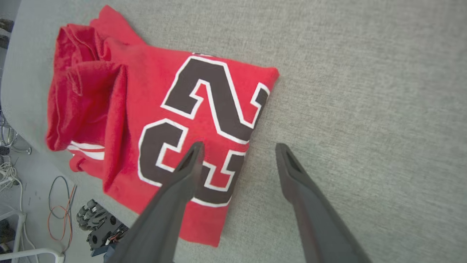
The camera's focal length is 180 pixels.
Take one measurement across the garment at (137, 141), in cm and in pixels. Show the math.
True size ≈ 12.7 cm
Opposite edges: (116, 199), (171, 50)
Size in pixels = √((171 - 116)² + (199 - 50)²) = 159 px
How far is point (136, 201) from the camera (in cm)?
13.6
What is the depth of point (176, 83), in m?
0.12
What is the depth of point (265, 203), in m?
0.14
